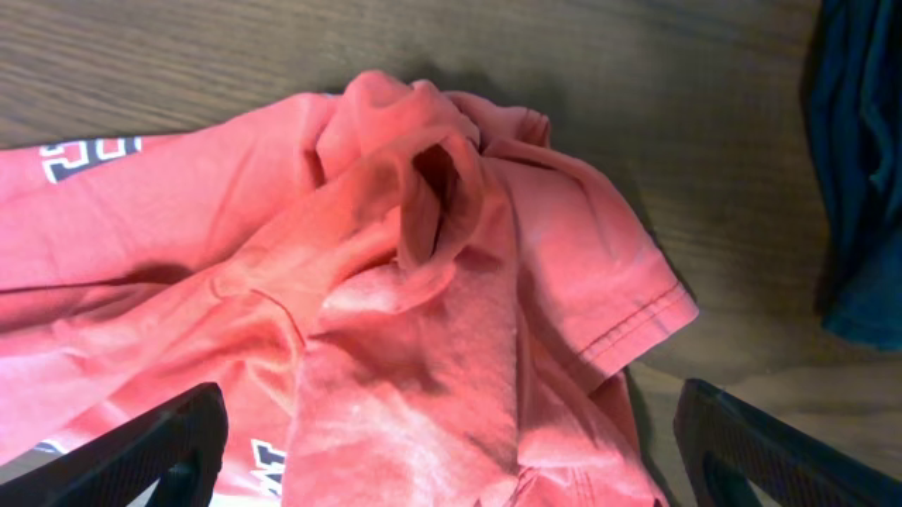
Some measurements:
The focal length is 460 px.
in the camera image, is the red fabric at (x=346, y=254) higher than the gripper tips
Yes.
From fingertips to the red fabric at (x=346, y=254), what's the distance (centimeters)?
10.3 cm.
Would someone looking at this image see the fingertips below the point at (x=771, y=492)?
No.
